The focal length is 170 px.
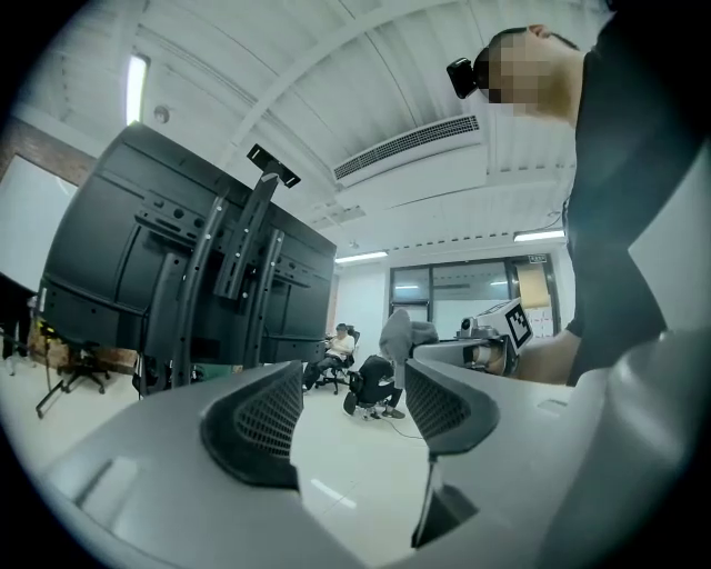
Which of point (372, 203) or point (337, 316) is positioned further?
point (337, 316)

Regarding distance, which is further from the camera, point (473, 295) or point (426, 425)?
point (473, 295)

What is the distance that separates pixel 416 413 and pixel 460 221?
3.15 metres

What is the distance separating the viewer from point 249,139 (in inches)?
52.06

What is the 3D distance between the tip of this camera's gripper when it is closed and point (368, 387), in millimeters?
2281

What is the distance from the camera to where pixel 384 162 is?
134.8cm

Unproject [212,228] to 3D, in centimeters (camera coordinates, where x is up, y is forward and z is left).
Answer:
(15.0, 37.9, 39.6)

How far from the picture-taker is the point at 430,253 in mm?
3440

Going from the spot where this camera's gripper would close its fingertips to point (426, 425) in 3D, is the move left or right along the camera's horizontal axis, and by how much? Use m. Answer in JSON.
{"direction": "right", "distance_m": 0.028}

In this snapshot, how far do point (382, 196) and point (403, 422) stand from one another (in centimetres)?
282.4

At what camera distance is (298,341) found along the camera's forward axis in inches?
28.31

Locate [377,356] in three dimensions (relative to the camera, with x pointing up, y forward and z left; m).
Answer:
(-1.029, 2.193, -0.323)

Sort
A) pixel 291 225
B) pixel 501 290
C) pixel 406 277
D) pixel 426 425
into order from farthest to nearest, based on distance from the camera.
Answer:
pixel 406 277 > pixel 501 290 > pixel 291 225 > pixel 426 425

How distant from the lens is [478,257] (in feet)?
9.93

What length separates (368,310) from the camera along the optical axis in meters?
3.94

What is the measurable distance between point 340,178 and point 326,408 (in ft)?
9.54

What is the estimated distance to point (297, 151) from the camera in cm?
154.3

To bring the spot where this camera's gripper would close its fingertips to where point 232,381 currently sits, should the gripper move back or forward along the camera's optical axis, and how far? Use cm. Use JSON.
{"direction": "back", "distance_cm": 5.5}

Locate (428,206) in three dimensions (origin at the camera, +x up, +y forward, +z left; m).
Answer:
(1.115, 2.239, -1.097)

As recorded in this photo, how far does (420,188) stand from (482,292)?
2.71 m

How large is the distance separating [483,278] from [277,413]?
4093 mm

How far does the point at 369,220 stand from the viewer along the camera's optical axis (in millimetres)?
2798

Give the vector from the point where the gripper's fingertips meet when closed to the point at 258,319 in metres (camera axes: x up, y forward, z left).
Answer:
(-0.066, 0.373, 0.309)

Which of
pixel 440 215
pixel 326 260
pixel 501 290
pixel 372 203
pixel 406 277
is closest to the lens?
pixel 326 260

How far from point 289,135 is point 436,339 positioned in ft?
6.87

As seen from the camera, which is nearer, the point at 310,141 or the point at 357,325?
the point at 310,141

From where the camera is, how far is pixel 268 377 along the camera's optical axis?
67 mm
